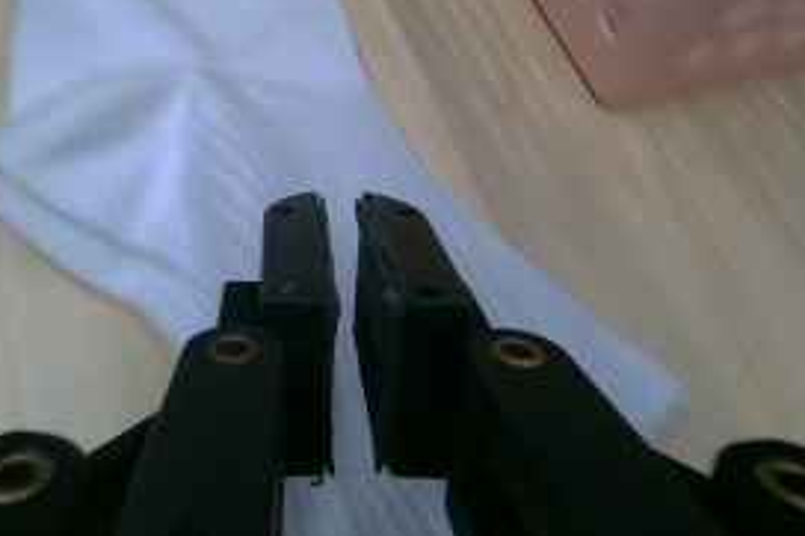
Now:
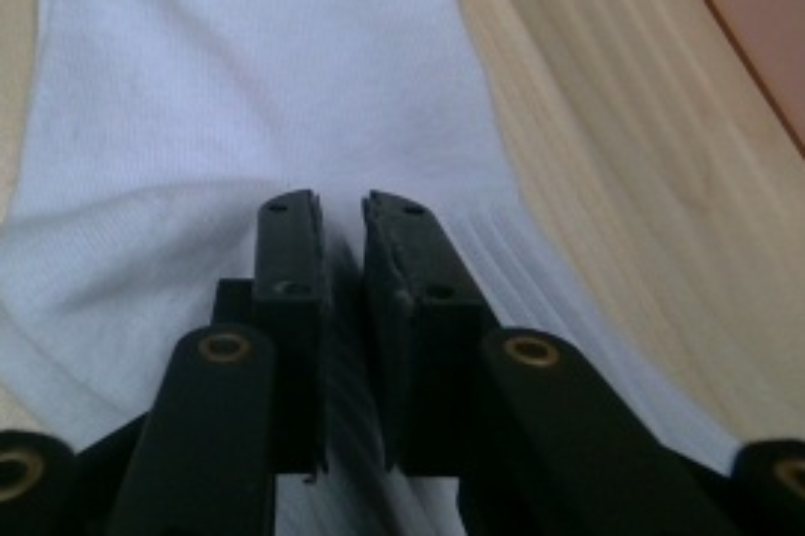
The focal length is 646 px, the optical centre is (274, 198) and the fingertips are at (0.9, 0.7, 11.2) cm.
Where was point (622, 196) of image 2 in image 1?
[447, 103]
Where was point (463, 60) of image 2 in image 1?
[331, 7]
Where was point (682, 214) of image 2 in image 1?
[488, 113]
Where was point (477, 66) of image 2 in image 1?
[342, 12]
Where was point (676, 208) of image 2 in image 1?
[484, 109]
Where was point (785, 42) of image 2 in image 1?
out of view
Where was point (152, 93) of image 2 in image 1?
[104, 30]
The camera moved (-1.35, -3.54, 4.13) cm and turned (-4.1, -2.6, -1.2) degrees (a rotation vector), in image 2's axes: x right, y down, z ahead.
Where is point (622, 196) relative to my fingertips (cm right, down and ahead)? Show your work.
Match in image 1: (447, 103)
Lens distortion: small
Corrected for the turn = (447, 103) rotated by (4.1, 2.6, 1.2) degrees = (484, 58)
Shift in x = 484 - 622 = -138 px
Pixels from centre = 484 - 274 = 210 px
Depth = (focal length * move right - pixels from centre * move ahead) / shift = (646 * (-1.35) - 210 * 4.13) / (-138) = (-872.1 - 867.3) / (-138) = -1739.4 / (-138) = 12.6 cm
Right of the camera = (x - centre x) * depth / focal length = (622 - 274) * 12.6 / 646 = 6.8 cm
Down from the camera = (y - centre y) * depth / focal length = (196 - 198) * 12.6 / 646 = 0.0 cm
From the fingertips = (right, down, depth) - fingertips = (6.8, 0.0, 12.6) - (0.9, 0.7, 11.2) = (5.9, -0.7, 1.4) cm
Would the fingertips close on that exact spot? no
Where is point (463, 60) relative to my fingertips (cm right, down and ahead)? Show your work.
Match in image 1: (331, 7)
Lens distortion: small
Corrected for the turn = (331, 7) rotated by (4.1, 2.6, 1.2) degrees = (367, -44)
Shift in y = -44 - 60 = -104 px
Pixels from centre = -44 - 198 = -242 px
Depth = (focal length * move down - pixels from centre * move ahead) / shift = (646 * (-3.54) - (-242) * 4.13) / (-104) = (-2286.84 - (-999.46)) / (-104) = -1287.38 / (-104) = 12.4 cm
Right of the camera = (x - centre x) * depth / focal length = (463 - 274) * 12.4 / 646 = 3.6 cm
Down from the camera = (y - centre y) * depth / focal length = (60 - 198) * 12.4 / 646 = -2.6 cm
From the fingertips = (right, down, depth) - fingertips = (3.6, -2.6, 12.4) - (0.9, 0.7, 11.2) = (2.7, -3.3, 1.2) cm
Would the fingertips close on that exact spot? no
